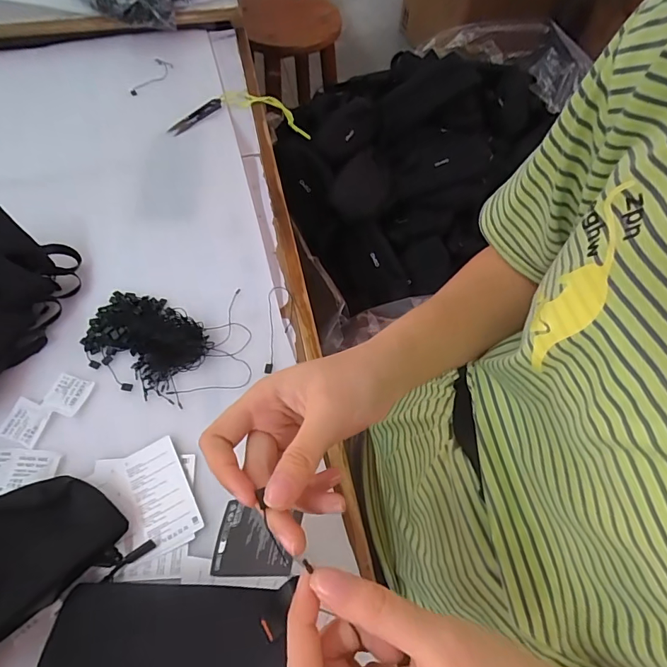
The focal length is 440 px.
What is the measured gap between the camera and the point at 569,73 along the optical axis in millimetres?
974

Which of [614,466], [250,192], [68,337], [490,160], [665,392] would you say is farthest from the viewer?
[490,160]

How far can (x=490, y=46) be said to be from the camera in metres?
1.02

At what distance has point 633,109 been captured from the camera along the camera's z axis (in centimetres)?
21.9

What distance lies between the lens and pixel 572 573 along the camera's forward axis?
257 millimetres

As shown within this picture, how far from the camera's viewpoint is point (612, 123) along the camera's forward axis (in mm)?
233

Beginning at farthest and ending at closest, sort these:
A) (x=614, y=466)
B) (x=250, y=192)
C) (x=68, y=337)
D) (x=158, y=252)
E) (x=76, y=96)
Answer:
(x=76, y=96) → (x=250, y=192) → (x=158, y=252) → (x=68, y=337) → (x=614, y=466)

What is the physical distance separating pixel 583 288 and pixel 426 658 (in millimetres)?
185

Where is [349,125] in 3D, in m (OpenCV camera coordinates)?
(0.028, -0.381, 0.816)

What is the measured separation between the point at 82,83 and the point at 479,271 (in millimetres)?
662

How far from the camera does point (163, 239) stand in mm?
522

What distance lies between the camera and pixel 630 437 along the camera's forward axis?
0.709ft

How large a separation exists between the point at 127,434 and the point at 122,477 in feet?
0.13

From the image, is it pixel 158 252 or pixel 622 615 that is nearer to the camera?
pixel 622 615

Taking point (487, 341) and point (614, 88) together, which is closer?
point (614, 88)

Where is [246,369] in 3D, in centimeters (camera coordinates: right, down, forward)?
(-8.9, 3.7, 44.2)

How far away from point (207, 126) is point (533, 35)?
809mm

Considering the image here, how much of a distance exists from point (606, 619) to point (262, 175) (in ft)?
1.86

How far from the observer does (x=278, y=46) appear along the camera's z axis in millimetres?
1073

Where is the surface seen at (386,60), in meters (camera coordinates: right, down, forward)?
(0.265, -1.390, 2.283)

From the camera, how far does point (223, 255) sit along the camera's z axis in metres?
0.53

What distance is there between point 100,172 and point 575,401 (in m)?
0.59

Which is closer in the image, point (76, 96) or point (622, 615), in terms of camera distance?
point (622, 615)
